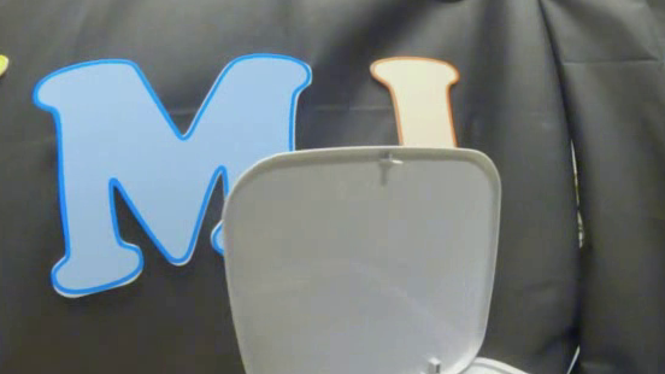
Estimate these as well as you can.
- what is distance of point (122, 53) to the camera
(Unit: centimeters) Answer in JSON.
- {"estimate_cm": 44.7}
- Which one is deeper in the image, point (627, 31) or point (151, 235)? Answer in JSON.
- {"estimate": "point (627, 31)"}
- Tell me how far into the scene point (168, 319) sits, measured from the camera. (Unit: centimeters) Answer in JSON.
- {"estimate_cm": 45.2}
- What depth would a depth sensor at the camera report for point (162, 99)? (Unit: centimeters) Answer in JSON.
- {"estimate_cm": 47.3}
- For this image, determine the depth of point (464, 45). (Unit: centimeters) Answer in JSON.
- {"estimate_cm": 70.2}
- What is the distance between the camera and point (410, 15)? (Unit: centimeters) Answer in JSON.
- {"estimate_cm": 66.4}
- How much distance lies between point (168, 319) and point (464, 45), point to point? (Unit: centimeters) Answer in JSON.
- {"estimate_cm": 74.4}
